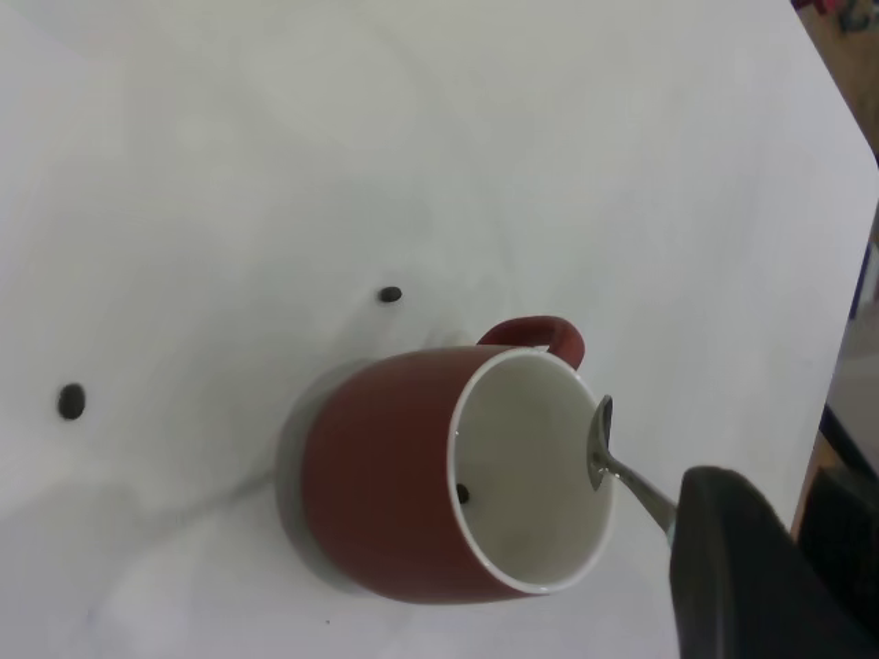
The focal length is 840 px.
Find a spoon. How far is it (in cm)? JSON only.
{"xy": [596, 456], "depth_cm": 28.9}
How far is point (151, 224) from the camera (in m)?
0.291
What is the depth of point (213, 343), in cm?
30.0
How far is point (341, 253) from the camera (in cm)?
34.1
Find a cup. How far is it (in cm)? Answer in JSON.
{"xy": [447, 490], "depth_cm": 24.6}
